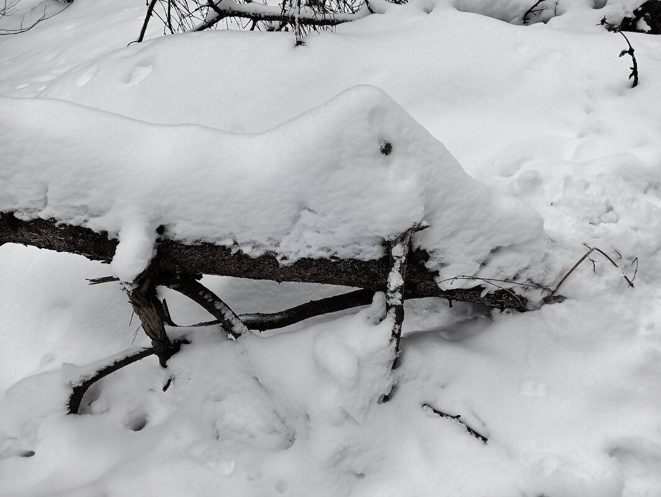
- The thin twig seen at (578,264) — depth?
- roughly 1.66 m
- Before I pick it up, is the vertical branch seen at (397,283) wider than 0.02 m?
- yes
